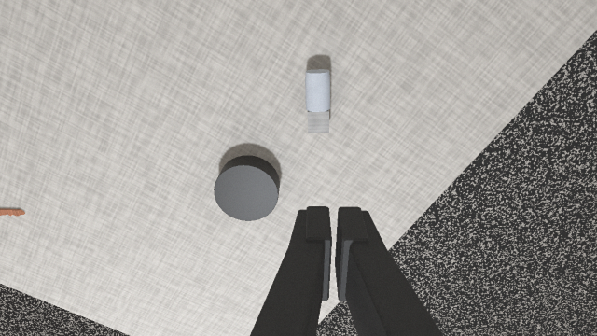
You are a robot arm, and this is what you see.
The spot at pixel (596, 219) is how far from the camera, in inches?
52.0
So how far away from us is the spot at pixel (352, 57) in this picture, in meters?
0.255
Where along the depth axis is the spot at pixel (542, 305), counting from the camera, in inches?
59.7
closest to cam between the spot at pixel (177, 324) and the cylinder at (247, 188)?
cylinder at (247, 188)
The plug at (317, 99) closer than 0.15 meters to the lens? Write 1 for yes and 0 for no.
0
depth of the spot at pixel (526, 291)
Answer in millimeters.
1483
